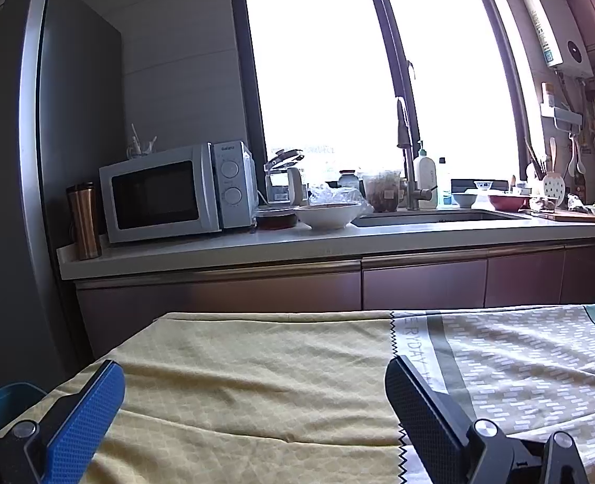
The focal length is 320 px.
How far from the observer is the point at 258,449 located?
0.221 metres

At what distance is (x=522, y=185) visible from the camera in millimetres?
1327

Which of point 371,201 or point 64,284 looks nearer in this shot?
point 64,284

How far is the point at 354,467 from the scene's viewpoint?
19.7cm

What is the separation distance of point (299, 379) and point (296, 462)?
0.396ft

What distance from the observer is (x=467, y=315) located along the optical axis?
0.405 meters

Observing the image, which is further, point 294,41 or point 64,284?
point 294,41

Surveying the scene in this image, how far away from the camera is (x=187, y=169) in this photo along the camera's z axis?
32.95 inches

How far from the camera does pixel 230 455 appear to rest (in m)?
0.214

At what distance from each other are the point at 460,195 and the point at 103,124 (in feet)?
4.733

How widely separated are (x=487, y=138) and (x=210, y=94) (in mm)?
1328

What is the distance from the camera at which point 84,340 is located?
743 millimetres

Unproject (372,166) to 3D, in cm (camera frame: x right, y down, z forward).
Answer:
(30.9, -30.6, 126.2)

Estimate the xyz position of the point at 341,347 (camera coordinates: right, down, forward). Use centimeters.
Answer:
(5.8, 13.1, 38.8)

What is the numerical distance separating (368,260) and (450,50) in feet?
4.418

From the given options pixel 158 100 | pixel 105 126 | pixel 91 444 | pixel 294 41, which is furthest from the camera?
pixel 294 41

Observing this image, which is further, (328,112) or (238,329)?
(328,112)

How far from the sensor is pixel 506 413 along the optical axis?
0.222m

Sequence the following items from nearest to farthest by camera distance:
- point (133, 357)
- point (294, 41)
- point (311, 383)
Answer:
point (311, 383) → point (133, 357) → point (294, 41)

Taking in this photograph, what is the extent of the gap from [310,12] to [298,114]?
0.550 metres

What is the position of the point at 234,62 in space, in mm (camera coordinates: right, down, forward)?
(-232, -750, 1172)

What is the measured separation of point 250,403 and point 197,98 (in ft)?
4.000

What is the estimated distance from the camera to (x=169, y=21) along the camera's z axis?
1104mm
